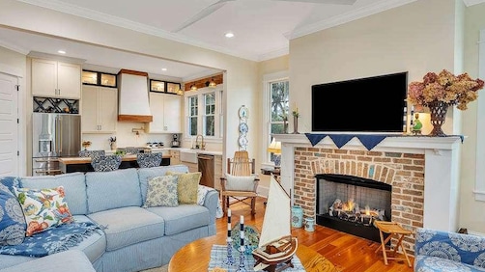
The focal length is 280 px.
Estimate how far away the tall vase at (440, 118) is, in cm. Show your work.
Edges: (439, 101), (434, 136)
Real size ≈ 35.6 cm
Size in the image = √((439 - 434)² + (136 - 101)²) = 35 px
Distance from the camera = focal length · real size / size in the image = 280 · 35.6 / 35 = 284.8 cm
